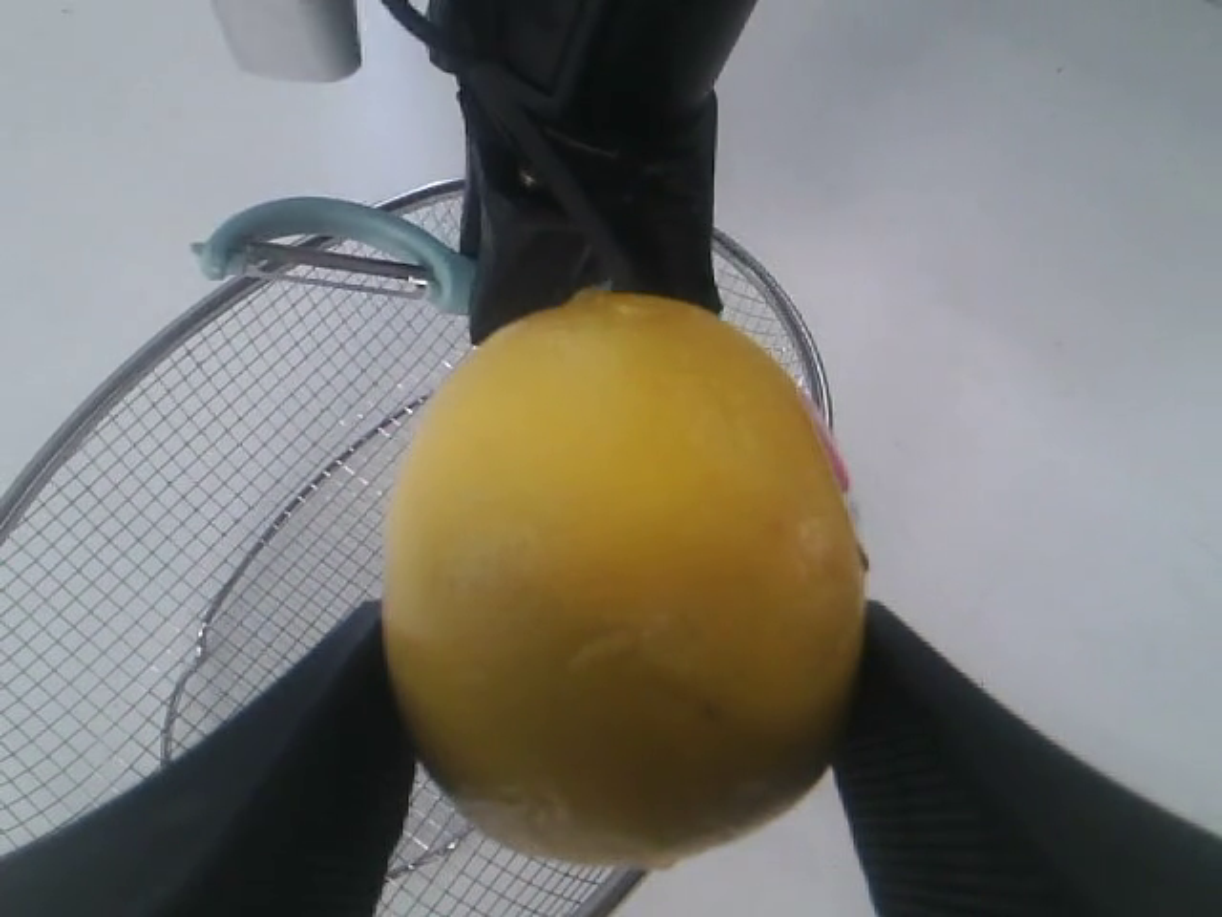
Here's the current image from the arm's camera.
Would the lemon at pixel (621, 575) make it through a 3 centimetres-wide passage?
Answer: Nope.
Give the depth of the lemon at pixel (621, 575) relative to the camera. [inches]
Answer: Somewhere near 3.5 inches.
